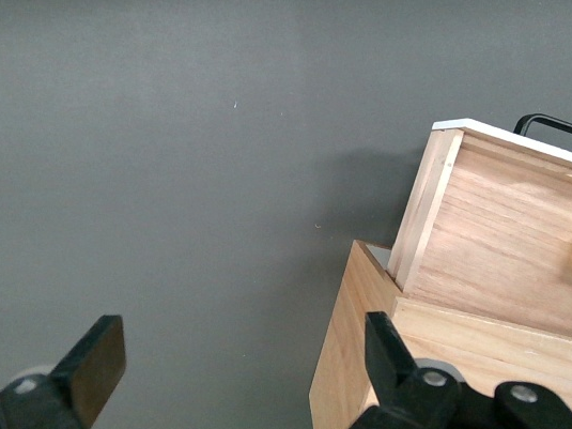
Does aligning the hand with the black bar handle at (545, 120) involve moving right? Yep.
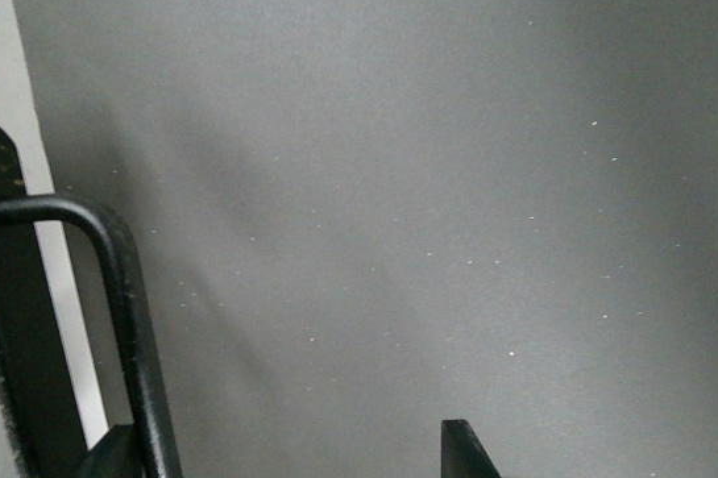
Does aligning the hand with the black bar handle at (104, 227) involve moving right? Nope.
